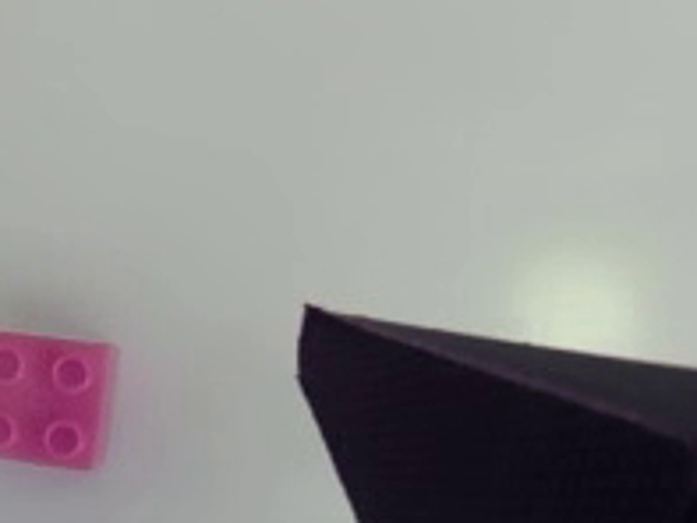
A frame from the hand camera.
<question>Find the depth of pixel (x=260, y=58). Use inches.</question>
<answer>8.5 in</answer>
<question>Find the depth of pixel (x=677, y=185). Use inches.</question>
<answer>9.1 in</answer>
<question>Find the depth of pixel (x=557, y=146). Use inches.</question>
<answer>8.9 in</answer>
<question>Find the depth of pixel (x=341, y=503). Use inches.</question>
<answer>8.1 in</answer>
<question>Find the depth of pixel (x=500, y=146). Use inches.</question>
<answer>8.8 in</answer>
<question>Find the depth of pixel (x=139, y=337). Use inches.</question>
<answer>8.0 in</answer>
